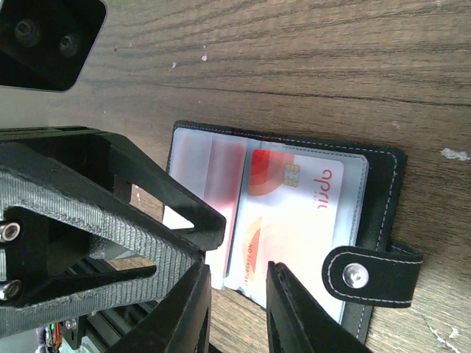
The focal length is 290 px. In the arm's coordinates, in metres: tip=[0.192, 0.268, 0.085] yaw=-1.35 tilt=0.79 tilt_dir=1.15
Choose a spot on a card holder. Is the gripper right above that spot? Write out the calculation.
Card holder: at (369, 272)
Where the gripper would land: (316, 246)
Error right in the picture ≈ 0.029 m
Error up in the picture ≈ -0.002 m
Picture right, in the arm's axes = (cos(yaw), sin(yaw)) = (cos(-1.35), sin(-1.35)) = (0.219, -0.976)
Picture up, in the arm's axes = (-sin(yaw), cos(yaw)) = (0.976, 0.219)
Move = error right * picture right + error up * picture up = 0.029 * (0.219, -0.976) + (-0.002) * (0.976, 0.219) = (0.004, -0.029) m
New position = tip + move = (0.192, 0.268) + (0.004, -0.029) = (0.196, 0.239) m
Distance to move = sqrt(0.004^2 + (-0.029)^2) = 0.029 m
Lined up (within 0.02 m)? 0.029 >= 0.02, so no
